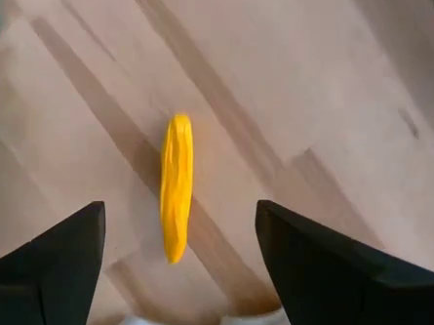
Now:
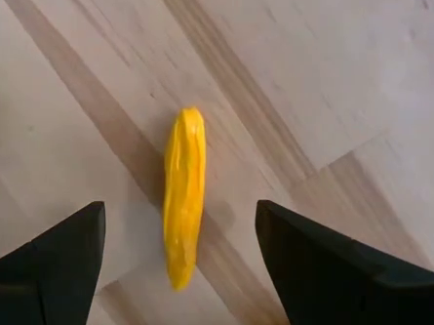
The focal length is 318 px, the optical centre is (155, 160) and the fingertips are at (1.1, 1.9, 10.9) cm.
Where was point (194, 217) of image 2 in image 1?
[185, 202]
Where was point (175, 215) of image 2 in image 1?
[169, 201]
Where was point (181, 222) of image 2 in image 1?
[175, 206]
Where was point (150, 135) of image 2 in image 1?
[149, 136]
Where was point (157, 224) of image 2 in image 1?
[155, 209]
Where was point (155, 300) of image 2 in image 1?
[154, 275]
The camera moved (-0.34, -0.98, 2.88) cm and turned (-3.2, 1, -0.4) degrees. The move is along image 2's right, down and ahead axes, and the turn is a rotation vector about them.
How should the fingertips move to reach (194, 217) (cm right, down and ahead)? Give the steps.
Match in image 1: (185, 202)
Lens distortion: small
Without the rotation = (185, 202) rotated by (3.2, -1, 0.4) degrees = (179, 184)
Parallax in y = 184 - 217 = -33 px
Pixels from centre = 184 - 160 = 24 px
Depth = (focal length * move down - pixels from centre * move ahead) / parallax = (318 * (-0.98) - 24 * 2.88) / (-33) = (-311.64 - 69.12) / (-33) = -380.76 / (-33) = 11.5 cm
Right of the camera = (x - centre x) * depth / focal length = (194 - 155) * 11.5 / 318 = 1.4 cm
Down from the camera = (y - centre y) * depth / focal length = (217 - 160) * 11.5 / 318 = 2.1 cm
Offset = (right, down, depth) - fingertips = (1.4, 2.1, 11.5) - (1.1, 1.9, 10.9) = (0.3, 0.2, 0.6) cm
Would the fingertips close on that exact spot? yes
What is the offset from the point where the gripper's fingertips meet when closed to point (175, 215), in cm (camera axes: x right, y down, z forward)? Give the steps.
Match in image 1: (169, 201)
Lens distortion: small
Without the rotation = (169, 201) rotated by (3.2, -1, 0.4) degrees = (163, 183)
Parallax in y = 183 - 215 = -32 px
Pixels from centre = 183 - 160 = 23 px
Depth = (focal length * move down - pixels from centre * move ahead) / parallax = (318 * (-0.98) - 23 * 2.88) / (-32) = (-311.64 - 66.24) / (-32) = -377.88 / (-32) = 11.8 cm
Right of the camera = (x - centre x) * depth / focal length = (175 - 155) * 11.8 / 318 = 0.7 cm
Down from the camera = (y - centre y) * depth / focal length = (215 - 160) * 11.8 / 318 = 2.0 cm
Offset = (right, down, depth) - fingertips = (0.7, 2.0, 11.8) - (1.1, 1.9, 10.9) = (-0.4, 0.1, 0.9) cm
Would the fingertips close on that exact spot? maybe
